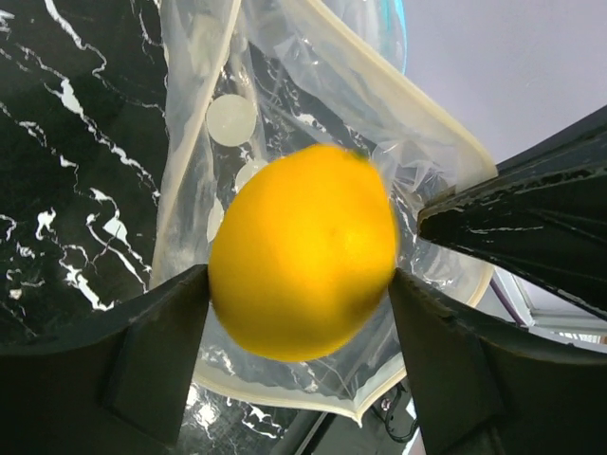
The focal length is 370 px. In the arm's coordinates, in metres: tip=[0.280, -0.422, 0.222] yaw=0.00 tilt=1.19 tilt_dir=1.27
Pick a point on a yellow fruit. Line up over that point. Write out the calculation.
Yellow fruit: pixel (302, 261)
Going straight down, the gripper lands at: (300, 278)
Gap right in the image ≈ -0.016 m
Gap up in the image ≈ 0.004 m
Image right, in the arm's axes = (cos(yaw), sin(yaw)) = (cos(0.00), sin(0.00)) = (1.000, 0.000)
Image up, in the arm's axes = (-sin(yaw), cos(yaw)) = (0.000, 1.000)
Move = gap right × image right + gap up × image up = -0.016 × (1.000, 0.000) + 0.004 × (0.000, 1.000) = (-0.016, 0.004) m
Goal = tip + move = (0.280, -0.422) + (-0.016, 0.004) = (0.264, -0.418) m
Length of the move = √((-0.016)² + 0.004²) = 0.016 m
Lined up before the move (within 0.02 m)? 0.016 < 0.02, so yes
